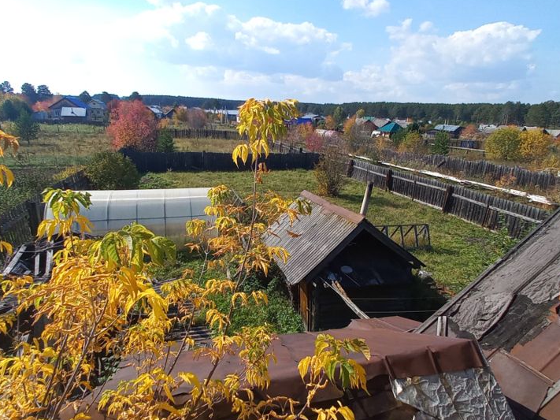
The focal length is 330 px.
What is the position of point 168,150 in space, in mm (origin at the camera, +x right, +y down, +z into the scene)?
(-10394, -5526, 30643)

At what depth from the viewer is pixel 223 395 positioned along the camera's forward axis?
264cm

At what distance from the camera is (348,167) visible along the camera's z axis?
27550 mm

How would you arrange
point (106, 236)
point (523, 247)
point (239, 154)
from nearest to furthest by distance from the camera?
point (106, 236) → point (239, 154) → point (523, 247)

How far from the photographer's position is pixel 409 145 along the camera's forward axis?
36.6 m

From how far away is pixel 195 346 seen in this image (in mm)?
3356

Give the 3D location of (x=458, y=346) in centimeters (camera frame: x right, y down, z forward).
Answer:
(168, 128, 325)

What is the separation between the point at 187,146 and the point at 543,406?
4175cm

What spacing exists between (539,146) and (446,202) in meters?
22.1

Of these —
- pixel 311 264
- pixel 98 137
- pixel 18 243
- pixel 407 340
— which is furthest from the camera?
pixel 98 137

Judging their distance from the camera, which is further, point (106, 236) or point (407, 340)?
point (407, 340)

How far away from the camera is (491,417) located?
300 centimetres

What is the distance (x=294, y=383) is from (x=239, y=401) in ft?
1.99

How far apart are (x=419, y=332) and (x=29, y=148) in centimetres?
4202

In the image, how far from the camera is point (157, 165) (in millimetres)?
28141

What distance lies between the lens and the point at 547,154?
34622 millimetres

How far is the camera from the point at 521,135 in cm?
3438

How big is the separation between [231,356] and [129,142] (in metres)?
29.5

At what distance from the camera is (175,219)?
1289 cm

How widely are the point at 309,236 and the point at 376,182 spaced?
1677cm

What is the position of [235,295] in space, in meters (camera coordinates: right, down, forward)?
(-0.38, 0.71, 2.81)

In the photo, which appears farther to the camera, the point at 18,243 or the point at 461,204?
the point at 461,204
